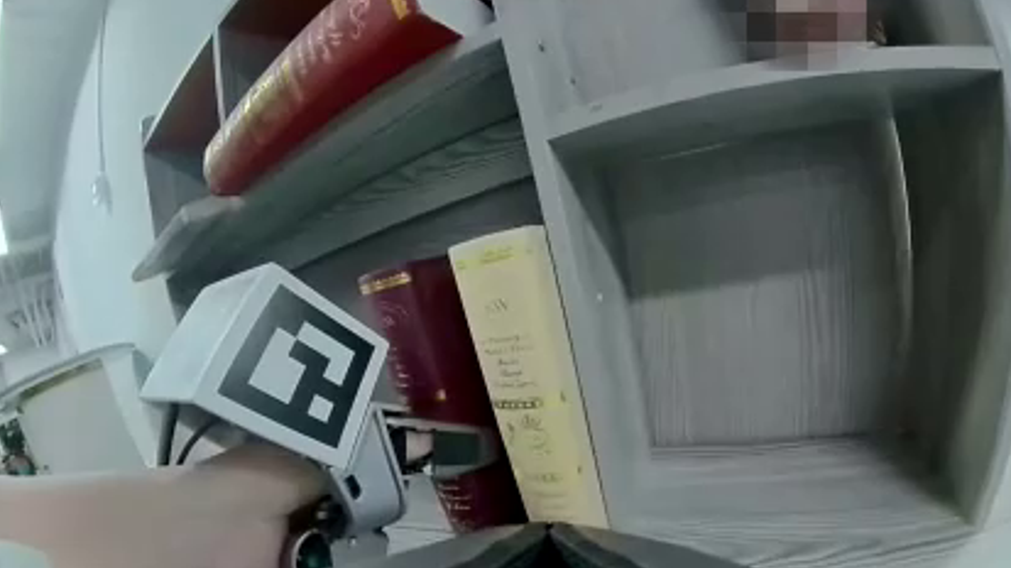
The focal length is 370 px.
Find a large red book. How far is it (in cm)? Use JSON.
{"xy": [309, 84], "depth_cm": 17.0}
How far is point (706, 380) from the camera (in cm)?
31.6
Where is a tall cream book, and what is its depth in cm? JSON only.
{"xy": [505, 280], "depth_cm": 17.6}
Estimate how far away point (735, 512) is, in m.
0.24
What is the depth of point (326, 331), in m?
0.14
